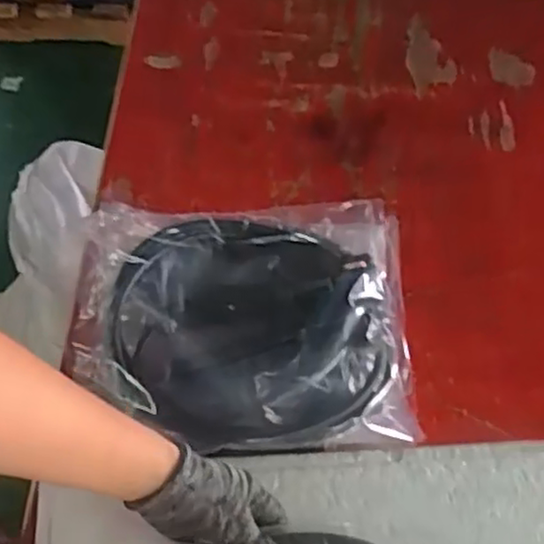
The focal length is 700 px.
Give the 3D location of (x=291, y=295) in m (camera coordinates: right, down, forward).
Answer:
(0.017, 0.022, 0.617)

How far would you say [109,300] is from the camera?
1.919ft

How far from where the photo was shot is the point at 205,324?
59.9 cm

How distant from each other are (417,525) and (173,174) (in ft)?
1.61

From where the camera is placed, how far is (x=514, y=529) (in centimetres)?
54.2

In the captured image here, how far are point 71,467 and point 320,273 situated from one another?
0.961 ft

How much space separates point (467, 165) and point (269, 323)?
383 mm

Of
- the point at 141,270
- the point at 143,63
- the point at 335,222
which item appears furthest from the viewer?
the point at 143,63

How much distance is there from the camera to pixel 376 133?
85.5cm

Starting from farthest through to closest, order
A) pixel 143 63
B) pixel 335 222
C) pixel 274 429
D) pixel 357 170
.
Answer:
pixel 143 63, pixel 357 170, pixel 335 222, pixel 274 429

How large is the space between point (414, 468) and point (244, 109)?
1.649ft

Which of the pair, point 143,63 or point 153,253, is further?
point 143,63

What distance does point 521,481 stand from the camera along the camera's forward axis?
563 millimetres

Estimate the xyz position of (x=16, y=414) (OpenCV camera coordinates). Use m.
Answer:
(-0.143, 0.080, 0.379)

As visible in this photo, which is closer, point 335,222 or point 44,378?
point 44,378

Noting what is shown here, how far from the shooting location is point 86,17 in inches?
78.11

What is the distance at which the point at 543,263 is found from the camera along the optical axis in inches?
30.28

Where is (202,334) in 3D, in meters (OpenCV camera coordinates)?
(-0.060, 0.055, 0.595)

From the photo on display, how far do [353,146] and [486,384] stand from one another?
0.33 metres

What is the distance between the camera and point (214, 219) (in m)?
0.66

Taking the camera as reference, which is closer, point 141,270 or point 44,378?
point 44,378

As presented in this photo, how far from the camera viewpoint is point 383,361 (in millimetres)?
605

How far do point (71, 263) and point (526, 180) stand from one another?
0.67 meters
